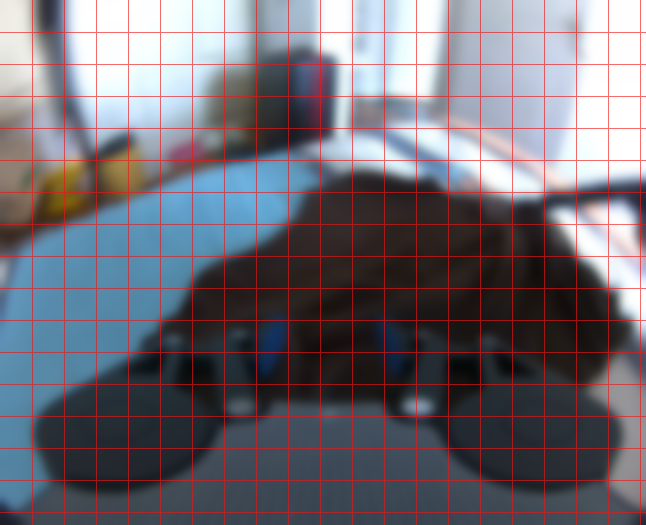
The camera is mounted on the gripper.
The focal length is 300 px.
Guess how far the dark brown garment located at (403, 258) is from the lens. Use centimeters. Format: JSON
{"answer_cm": 26.3}
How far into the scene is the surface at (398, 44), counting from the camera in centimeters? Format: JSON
{"answer_cm": 220.5}
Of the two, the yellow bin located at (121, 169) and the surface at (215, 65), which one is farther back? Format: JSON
{"answer": "surface at (215, 65)"}
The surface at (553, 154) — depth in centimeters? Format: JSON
{"answer_cm": 114.4}
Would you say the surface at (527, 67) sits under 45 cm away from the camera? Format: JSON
{"answer": false}
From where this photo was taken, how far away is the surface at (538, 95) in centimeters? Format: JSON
{"answer_cm": 108.7}
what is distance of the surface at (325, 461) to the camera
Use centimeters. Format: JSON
{"answer_cm": 4.6}
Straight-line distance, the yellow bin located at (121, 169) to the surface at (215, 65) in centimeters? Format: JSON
{"answer_cm": 82.9}
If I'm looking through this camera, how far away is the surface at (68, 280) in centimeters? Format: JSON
{"answer_cm": 26.1}
